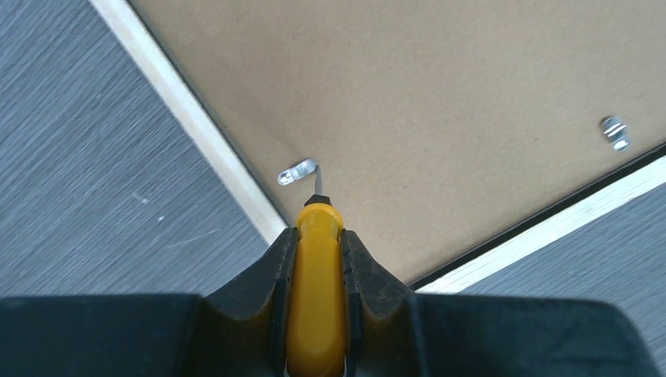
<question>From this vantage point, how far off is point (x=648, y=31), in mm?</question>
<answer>194 mm</answer>
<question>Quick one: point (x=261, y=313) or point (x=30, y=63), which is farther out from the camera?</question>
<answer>point (x=30, y=63)</answer>
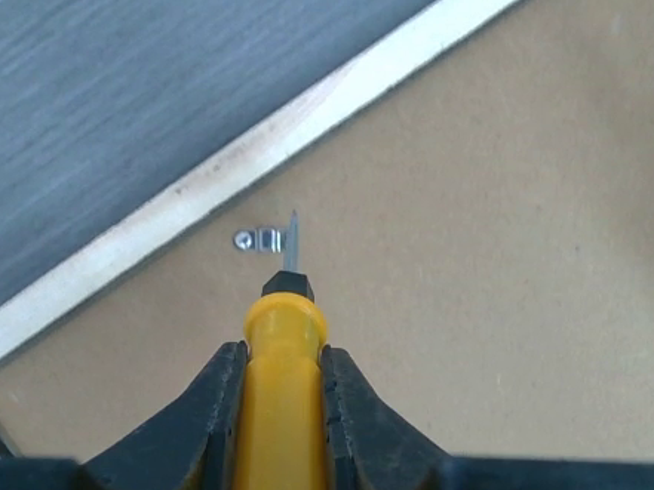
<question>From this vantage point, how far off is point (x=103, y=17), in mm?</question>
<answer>237 mm</answer>
